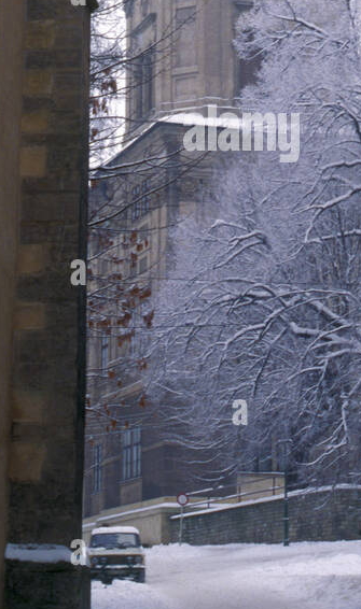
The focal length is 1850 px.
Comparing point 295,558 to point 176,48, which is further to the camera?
point 176,48

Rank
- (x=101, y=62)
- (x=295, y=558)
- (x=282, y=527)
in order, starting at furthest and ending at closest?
(x=282, y=527)
(x=295, y=558)
(x=101, y=62)

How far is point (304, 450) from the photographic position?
154 ft

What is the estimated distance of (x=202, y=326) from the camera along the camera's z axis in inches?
1641

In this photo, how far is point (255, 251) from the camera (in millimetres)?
44069

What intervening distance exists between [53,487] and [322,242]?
25.9m

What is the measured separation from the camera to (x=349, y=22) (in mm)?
44443

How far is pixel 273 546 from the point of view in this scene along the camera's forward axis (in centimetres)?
4635

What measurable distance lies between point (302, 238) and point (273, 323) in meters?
2.50

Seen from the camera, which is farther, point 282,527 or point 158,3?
point 158,3

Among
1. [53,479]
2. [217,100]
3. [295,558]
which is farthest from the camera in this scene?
[217,100]

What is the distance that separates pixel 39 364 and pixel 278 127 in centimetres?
2962

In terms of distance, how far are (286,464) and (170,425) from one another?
14451mm

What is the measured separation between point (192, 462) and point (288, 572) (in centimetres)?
2144

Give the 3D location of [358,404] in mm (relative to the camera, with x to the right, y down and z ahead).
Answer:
(3815, 2135, 39746)

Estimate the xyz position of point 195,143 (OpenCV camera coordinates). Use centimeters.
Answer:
(49, -529, 6055)

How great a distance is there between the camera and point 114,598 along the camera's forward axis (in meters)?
26.8

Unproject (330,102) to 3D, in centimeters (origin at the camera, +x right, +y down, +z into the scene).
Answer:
(343, -462, 4201)

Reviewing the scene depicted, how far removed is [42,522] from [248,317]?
25.0m

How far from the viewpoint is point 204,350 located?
4197 cm

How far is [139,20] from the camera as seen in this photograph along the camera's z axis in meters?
69.9

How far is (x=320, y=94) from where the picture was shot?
140 ft
